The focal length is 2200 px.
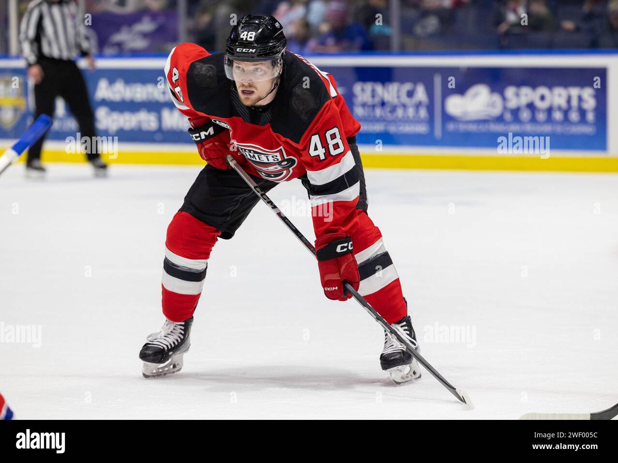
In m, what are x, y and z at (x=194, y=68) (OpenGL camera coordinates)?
(-0.34, 0.49, -6.52)

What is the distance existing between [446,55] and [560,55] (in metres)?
1.12

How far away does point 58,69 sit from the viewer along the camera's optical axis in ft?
57.9

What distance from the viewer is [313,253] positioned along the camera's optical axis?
664 cm

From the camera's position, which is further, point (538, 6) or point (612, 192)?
point (538, 6)

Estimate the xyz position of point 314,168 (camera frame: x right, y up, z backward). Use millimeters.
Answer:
(16, 176, -6168)

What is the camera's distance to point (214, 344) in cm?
771

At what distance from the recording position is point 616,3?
16.9 meters

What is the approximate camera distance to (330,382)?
6711 mm

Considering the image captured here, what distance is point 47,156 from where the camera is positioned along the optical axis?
65.0 ft

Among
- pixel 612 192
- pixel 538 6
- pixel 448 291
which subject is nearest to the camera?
pixel 448 291

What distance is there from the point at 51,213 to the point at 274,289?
15.6ft

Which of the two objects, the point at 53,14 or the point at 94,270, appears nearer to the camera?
the point at 94,270

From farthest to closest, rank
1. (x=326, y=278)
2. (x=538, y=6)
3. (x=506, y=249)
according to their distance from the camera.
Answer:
(x=538, y=6) → (x=506, y=249) → (x=326, y=278)

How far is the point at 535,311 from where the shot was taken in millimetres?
8516

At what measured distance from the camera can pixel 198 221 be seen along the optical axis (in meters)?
6.71

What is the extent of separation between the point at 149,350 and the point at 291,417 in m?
0.92

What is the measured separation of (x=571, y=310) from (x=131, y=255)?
3267mm

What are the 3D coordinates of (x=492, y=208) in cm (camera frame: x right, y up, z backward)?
(115, 14, -1374)

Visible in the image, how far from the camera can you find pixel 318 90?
616cm

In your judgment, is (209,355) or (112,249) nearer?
(209,355)

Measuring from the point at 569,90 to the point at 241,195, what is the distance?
32.6ft
